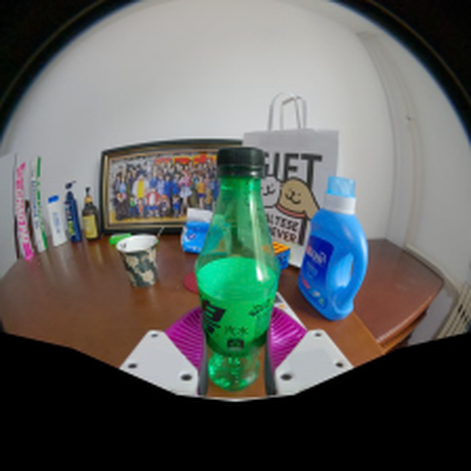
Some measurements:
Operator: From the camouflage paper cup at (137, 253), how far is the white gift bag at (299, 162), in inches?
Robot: They're about 16 inches apart.
